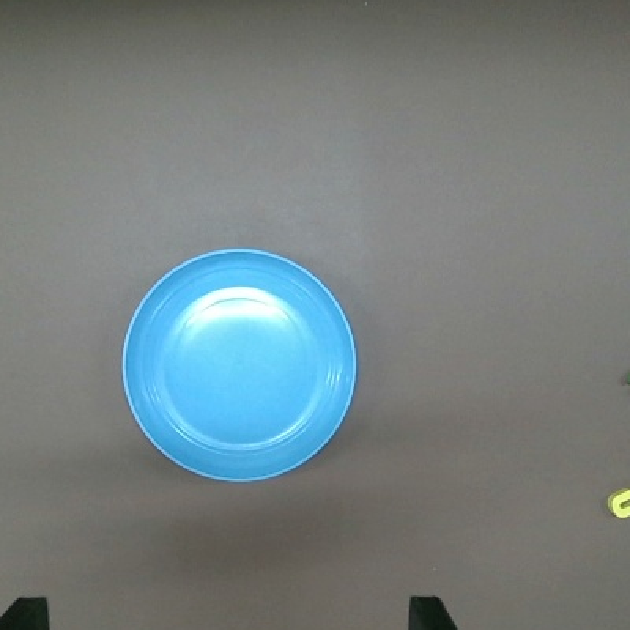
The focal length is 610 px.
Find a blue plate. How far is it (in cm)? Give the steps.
Position in the image: (241, 366)
Edge pixels: (122, 365), (356, 365)
Size in pixels = 356 - 122 = 234 px
Physical size: about 19.8 cm
Distance from the camera = focal length * physical size / size in pixels = 610 * 19.8 / 234 = 51.6 cm
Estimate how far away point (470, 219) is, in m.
0.53
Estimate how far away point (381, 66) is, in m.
0.52
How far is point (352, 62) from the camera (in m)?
0.52
